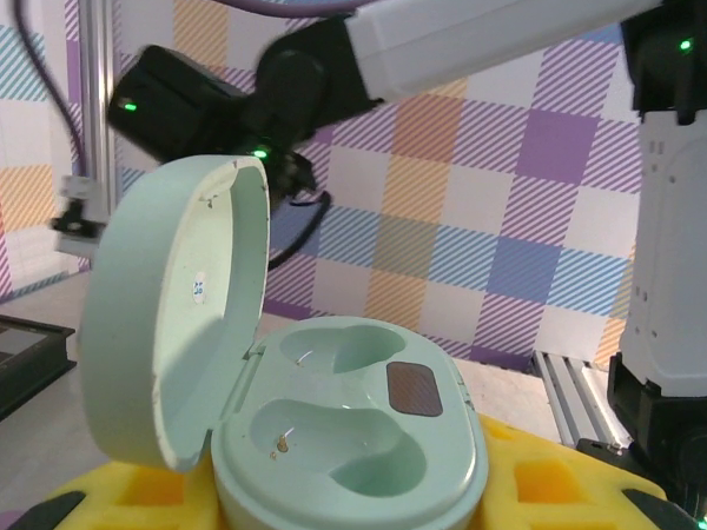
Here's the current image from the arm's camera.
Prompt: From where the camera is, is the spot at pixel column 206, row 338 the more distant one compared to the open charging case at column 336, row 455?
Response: Yes

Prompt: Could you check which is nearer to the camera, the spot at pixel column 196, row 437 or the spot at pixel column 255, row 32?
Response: spot at pixel column 196, row 437

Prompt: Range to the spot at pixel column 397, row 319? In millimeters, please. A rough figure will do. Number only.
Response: 732

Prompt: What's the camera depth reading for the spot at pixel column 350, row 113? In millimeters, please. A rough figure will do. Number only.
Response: 275

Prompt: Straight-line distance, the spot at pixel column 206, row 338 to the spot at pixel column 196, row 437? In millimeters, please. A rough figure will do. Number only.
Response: 24

